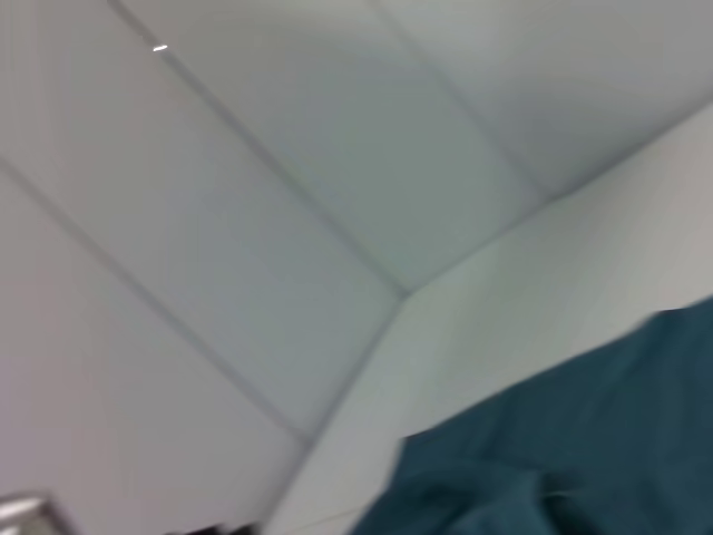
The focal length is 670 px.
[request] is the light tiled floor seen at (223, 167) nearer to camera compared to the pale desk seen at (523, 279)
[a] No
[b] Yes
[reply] a
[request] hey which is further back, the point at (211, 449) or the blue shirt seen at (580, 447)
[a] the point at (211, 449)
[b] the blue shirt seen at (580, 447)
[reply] a
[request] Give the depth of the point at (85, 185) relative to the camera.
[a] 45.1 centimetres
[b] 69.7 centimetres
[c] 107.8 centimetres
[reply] c
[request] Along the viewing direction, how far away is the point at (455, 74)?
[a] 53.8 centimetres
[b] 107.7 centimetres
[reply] b
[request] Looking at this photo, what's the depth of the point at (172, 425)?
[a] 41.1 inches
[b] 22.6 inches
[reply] a
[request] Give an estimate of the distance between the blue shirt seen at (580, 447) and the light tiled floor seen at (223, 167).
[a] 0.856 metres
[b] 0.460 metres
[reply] a
